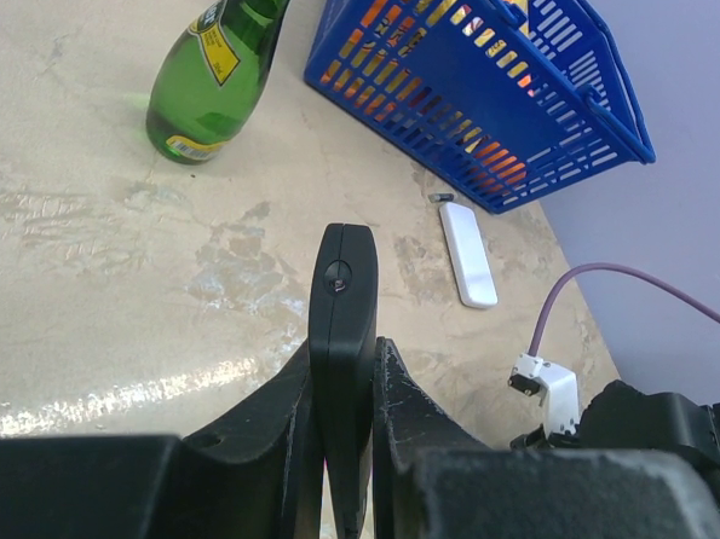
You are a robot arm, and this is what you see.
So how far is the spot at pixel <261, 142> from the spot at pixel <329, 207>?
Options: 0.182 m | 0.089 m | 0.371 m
0.089 m
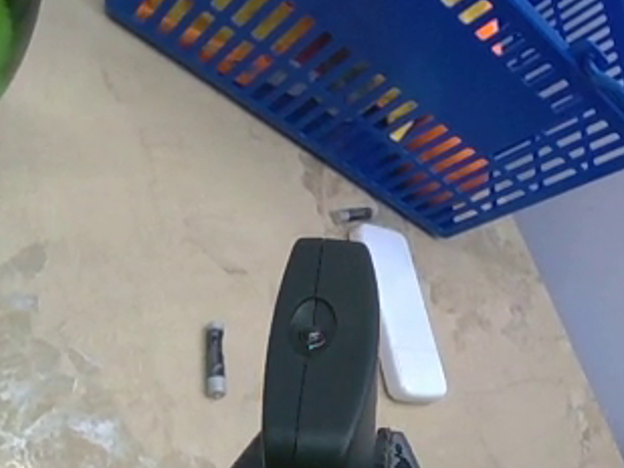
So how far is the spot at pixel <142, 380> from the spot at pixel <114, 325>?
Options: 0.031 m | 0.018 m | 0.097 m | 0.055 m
0.031 m
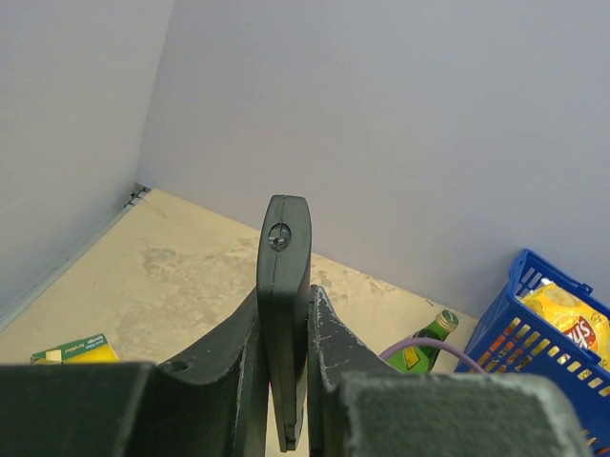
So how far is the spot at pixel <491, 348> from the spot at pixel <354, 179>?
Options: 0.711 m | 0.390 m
0.390 m
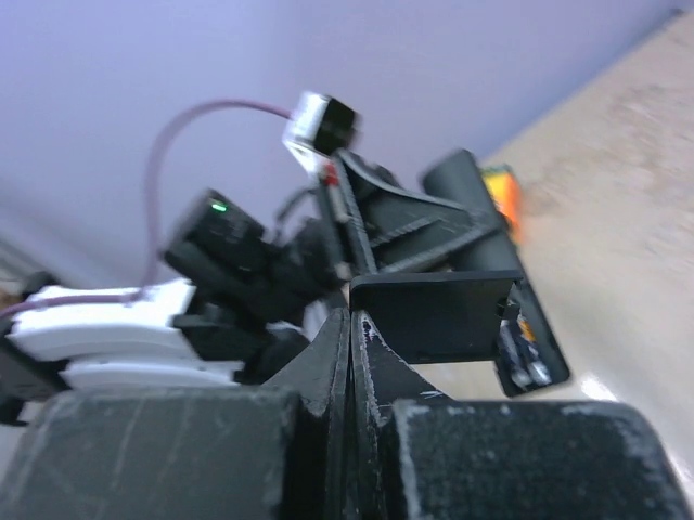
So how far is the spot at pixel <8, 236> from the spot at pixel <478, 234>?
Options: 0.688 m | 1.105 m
0.688 m
